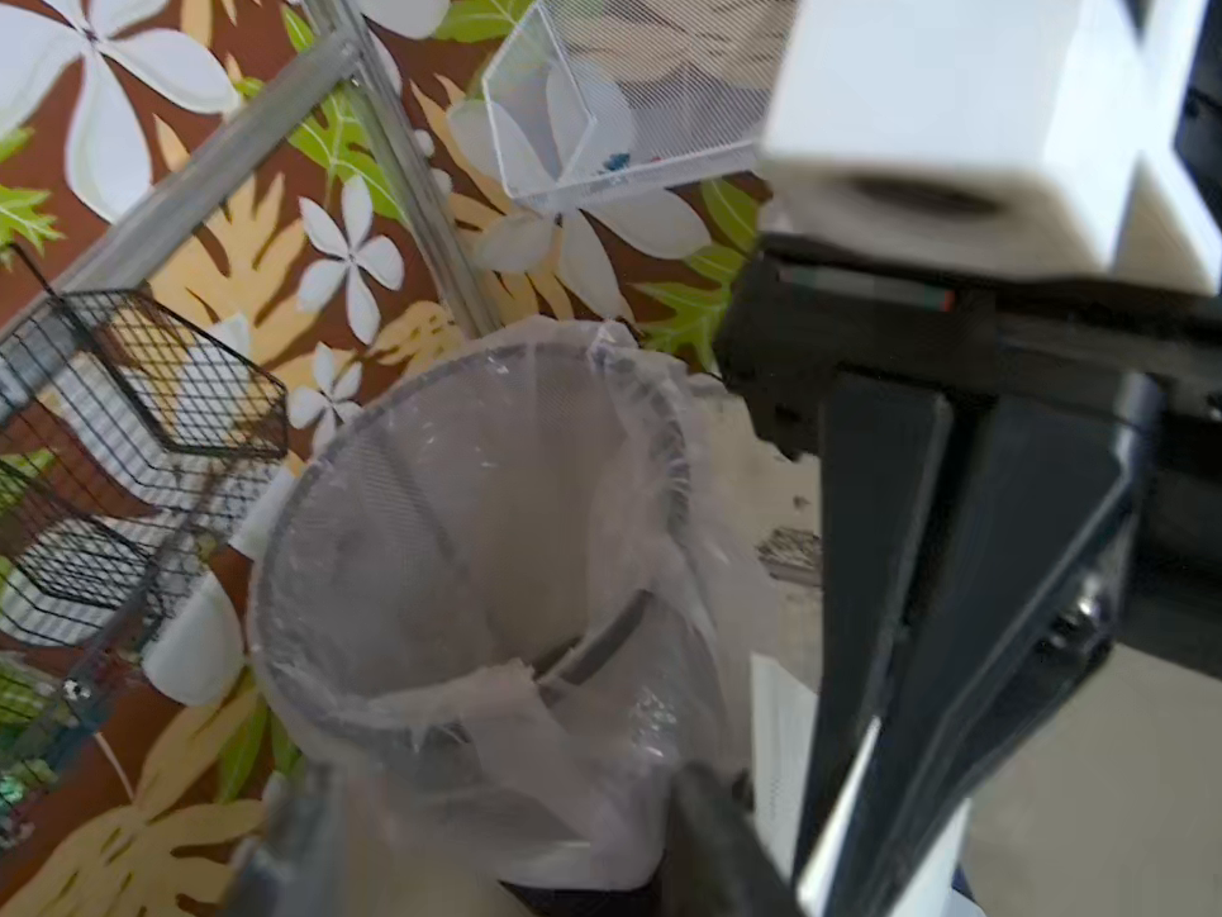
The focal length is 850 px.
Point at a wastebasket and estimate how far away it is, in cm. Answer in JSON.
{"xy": [504, 598], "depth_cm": 59.0}
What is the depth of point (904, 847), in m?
0.125
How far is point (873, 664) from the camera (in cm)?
13.0
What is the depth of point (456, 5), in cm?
72.7
